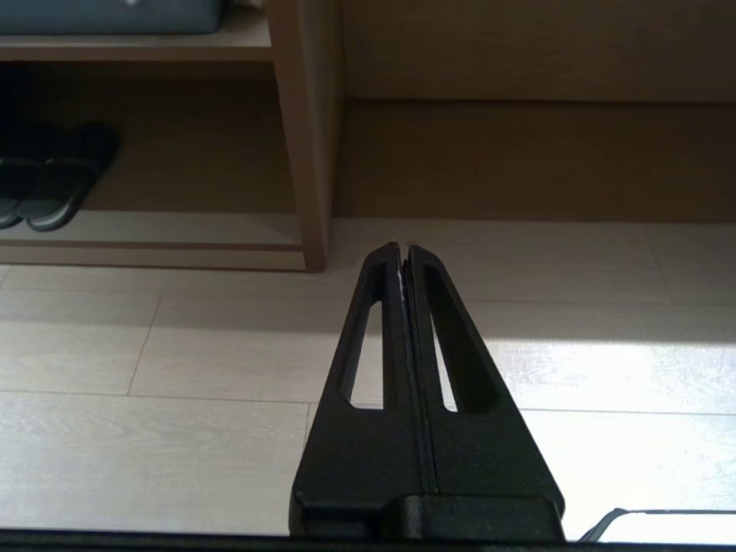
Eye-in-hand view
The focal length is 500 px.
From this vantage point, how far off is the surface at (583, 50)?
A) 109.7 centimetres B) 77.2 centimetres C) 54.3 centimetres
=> A
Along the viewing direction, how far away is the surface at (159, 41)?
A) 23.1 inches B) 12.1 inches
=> A
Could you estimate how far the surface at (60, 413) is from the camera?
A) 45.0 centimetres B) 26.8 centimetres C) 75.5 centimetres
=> C
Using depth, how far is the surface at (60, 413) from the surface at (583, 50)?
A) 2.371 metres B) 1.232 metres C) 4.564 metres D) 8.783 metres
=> B
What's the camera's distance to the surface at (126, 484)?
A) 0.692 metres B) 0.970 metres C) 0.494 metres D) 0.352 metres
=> A
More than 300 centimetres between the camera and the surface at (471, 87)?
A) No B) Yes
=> A
